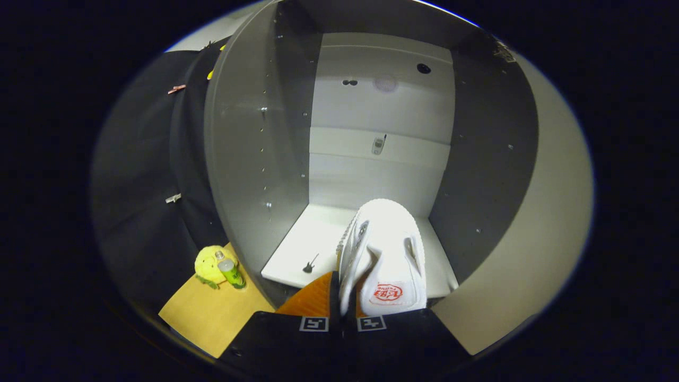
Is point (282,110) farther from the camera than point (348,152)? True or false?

false

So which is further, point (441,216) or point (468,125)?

point (441,216)

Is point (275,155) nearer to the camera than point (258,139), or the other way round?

point (258,139)

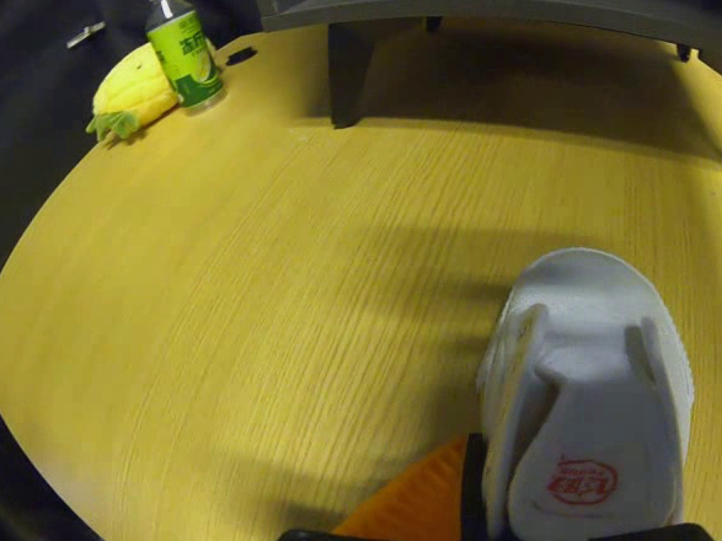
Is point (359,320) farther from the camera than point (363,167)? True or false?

false

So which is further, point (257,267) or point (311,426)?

point (257,267)

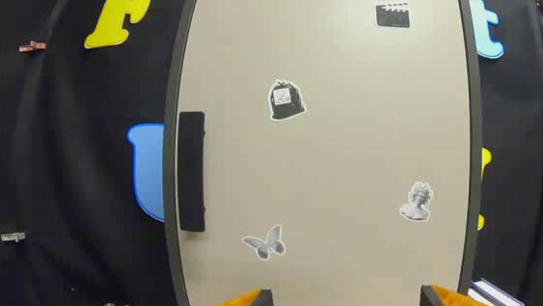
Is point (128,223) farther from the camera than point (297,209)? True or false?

true

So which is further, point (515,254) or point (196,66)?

point (515,254)

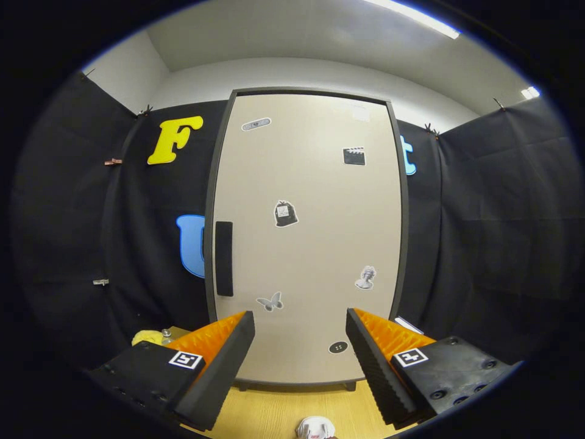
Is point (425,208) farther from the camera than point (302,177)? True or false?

true

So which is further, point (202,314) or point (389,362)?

point (202,314)

